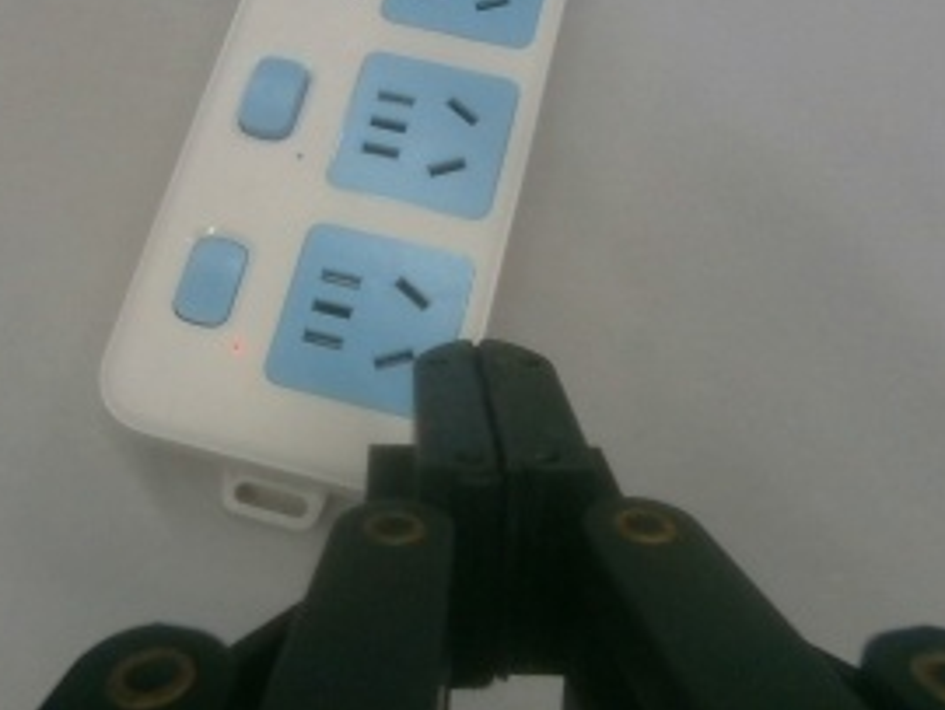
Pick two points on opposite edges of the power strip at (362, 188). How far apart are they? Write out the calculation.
Actual size ≈ 6.9 cm
Edge pixels: (194, 124), (504, 243)
Size in the image = √((504 - 194)² + (243 - 124)²) = 332 px
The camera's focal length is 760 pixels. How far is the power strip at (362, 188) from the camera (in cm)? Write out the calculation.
Distance = focal length · actual size / size in the image = 760 · 6.9 / 332 = 15.8 cm
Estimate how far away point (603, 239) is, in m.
0.182
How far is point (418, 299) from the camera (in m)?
0.148
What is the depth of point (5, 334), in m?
0.176
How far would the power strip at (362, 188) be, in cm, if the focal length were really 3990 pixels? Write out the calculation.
Distance = focal length · actual size / size in the image = 3990 · 6.9 / 332 = 82.9 cm
